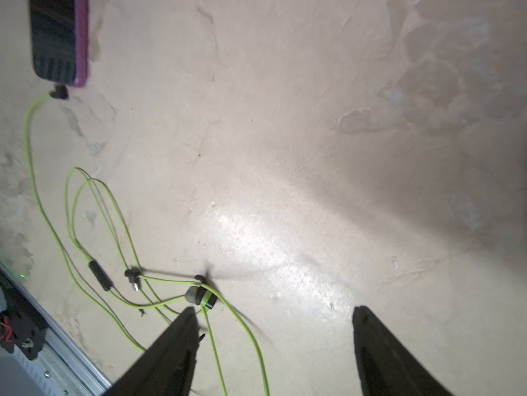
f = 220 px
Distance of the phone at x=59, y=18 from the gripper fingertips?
12.0 inches
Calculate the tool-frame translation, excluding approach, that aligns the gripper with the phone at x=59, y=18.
7.9 inches left, then 5.2 inches up
